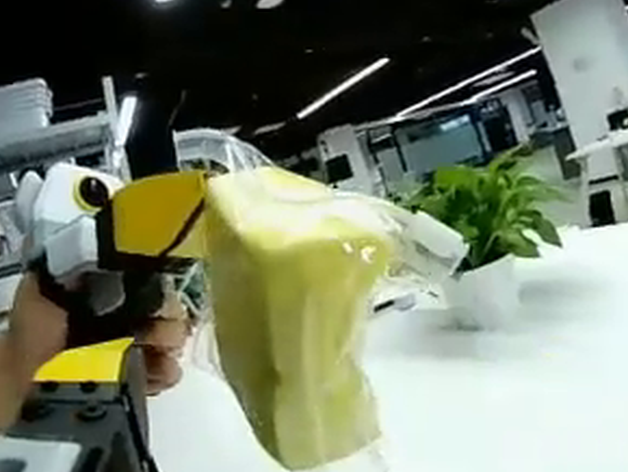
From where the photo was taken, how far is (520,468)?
405 millimetres

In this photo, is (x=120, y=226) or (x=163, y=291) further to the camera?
(x=163, y=291)

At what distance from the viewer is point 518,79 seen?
4.59 metres

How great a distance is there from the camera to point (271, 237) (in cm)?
12.5

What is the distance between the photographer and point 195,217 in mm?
180

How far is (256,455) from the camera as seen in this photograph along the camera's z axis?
2.130ft

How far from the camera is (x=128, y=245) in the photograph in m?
0.18

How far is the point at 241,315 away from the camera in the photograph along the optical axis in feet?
0.45

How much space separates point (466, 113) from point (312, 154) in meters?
1.86

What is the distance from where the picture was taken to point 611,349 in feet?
1.73

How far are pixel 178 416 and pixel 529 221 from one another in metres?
0.81

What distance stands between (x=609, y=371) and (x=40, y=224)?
61.6 centimetres

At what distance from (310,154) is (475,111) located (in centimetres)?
198.4

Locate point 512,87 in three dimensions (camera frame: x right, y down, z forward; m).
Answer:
(2.236, -1.654, 4.625)

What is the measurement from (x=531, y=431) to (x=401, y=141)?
15.101ft

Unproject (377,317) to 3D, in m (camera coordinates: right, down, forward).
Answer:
(0.157, 0.210, 1.153)

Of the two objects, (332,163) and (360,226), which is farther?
(332,163)

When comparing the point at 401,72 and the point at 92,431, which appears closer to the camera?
the point at 92,431

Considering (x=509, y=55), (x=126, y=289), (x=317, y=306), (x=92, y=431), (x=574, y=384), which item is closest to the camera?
(x=92, y=431)

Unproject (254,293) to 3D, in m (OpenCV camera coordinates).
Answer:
(-0.017, 0.016, 0.128)

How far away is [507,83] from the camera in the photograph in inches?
182.45

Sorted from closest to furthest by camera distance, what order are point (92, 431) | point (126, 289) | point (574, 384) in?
point (92, 431)
point (126, 289)
point (574, 384)

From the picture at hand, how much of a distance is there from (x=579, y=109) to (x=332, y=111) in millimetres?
2904
